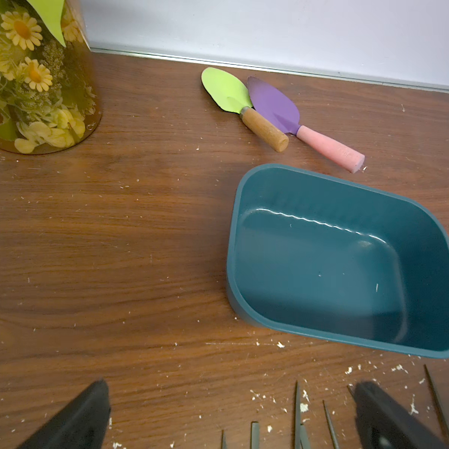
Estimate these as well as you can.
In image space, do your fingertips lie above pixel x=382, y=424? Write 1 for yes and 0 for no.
1.
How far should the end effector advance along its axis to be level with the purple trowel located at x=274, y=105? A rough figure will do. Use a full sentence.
The gripper's remaining advance to be level with the purple trowel is 39 centimeters.
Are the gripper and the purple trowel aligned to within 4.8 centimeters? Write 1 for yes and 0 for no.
0
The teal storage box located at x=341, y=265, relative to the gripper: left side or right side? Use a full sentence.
To grasp the teal storage box, the jaws have to slide right.
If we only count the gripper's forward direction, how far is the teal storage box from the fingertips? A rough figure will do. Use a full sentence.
Looking down the gripper's axis, the fingertips are behind the teal storage box by 20 centimeters.
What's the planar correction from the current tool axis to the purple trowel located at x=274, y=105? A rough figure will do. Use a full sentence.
Aligning the claw with the purple trowel located at x=274, y=105 in the tool frame takes 7 centimeters right and 9 centimeters up.
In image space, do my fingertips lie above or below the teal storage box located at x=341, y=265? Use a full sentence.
The fingertips appear below the teal storage box located at x=341, y=265 in the image.
